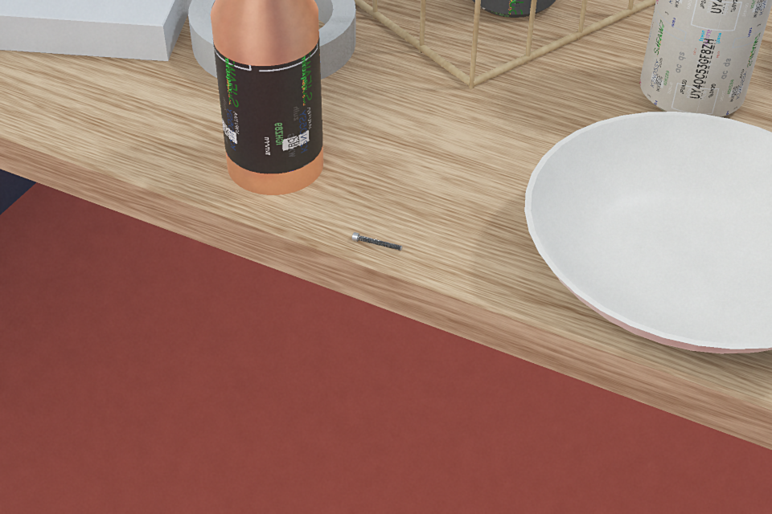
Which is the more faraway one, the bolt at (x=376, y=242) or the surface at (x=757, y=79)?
the surface at (x=757, y=79)
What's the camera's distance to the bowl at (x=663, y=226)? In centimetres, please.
roughly 58.7 cm
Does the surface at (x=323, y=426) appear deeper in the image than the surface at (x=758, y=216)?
yep
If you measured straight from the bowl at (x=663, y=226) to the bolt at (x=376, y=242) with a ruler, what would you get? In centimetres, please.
roughly 15.1 cm
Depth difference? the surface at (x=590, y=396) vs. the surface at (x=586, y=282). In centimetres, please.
roughly 83.6 cm
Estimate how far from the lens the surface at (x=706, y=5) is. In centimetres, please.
roughly 60.3 cm
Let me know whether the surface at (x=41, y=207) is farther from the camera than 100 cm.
yep
